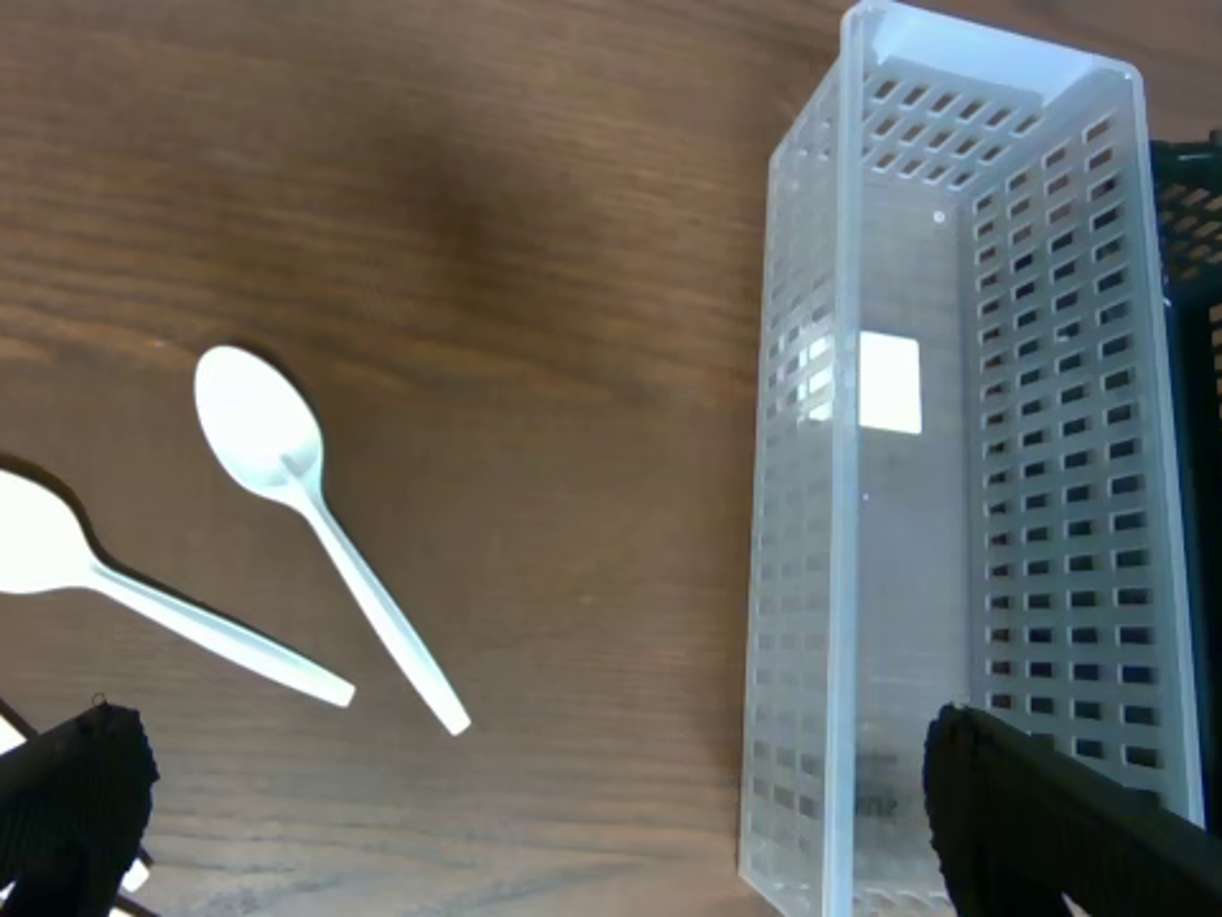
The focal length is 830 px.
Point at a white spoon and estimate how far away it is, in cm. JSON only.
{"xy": [258, 421], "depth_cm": 31.4}
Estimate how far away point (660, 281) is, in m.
0.37
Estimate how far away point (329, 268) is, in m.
0.34
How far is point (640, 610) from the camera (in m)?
0.34
